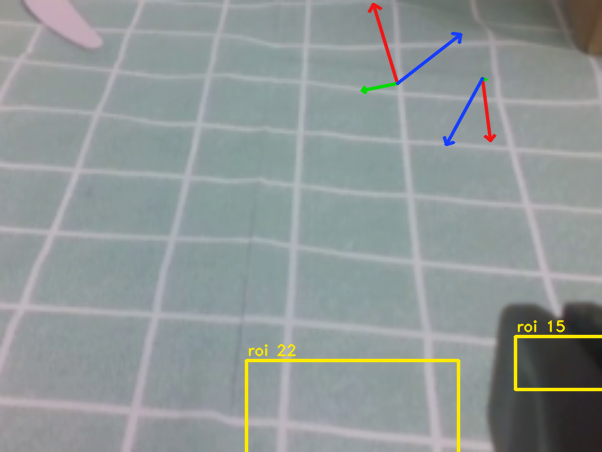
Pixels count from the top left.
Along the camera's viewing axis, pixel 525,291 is 11.9 in out.
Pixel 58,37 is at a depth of 16.4 in.
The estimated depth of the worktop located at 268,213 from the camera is 12.8 in.
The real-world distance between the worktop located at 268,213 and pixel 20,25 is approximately 7.7 in.
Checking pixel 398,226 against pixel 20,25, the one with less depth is pixel 398,226.
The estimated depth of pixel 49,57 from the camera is 15.8 in.
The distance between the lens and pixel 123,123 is 14.4 in.
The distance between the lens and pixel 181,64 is 15.9 in.
